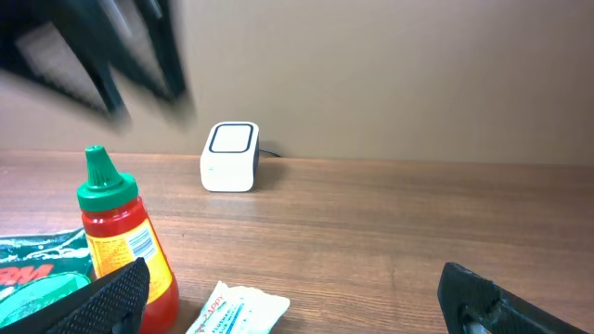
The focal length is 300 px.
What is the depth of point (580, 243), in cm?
38.3
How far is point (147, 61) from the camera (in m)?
0.146
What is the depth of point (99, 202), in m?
0.214
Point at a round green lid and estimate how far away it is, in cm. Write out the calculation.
Position in the image: (108, 190)
Edges: (108, 156), (108, 210)
Size in the image = 210 − 156 = 54 px
Actual size ≈ 4.1 cm
Depth = focal length × actual size / size in the image = 300 × 4.1 / 54 = 22.8 cm
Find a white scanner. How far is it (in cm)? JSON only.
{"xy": [232, 147], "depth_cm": 51.9}
